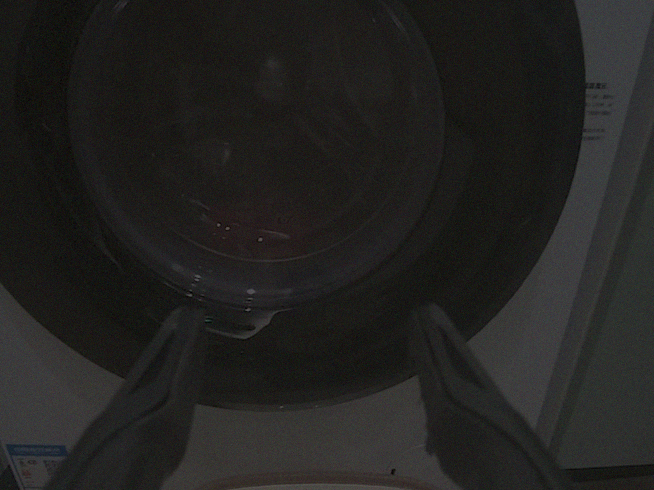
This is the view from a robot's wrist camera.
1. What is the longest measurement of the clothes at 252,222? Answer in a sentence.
It's 9.4cm long.
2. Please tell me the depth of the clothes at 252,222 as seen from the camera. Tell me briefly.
Somewhere near 47.7cm.
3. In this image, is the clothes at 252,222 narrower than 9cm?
Yep
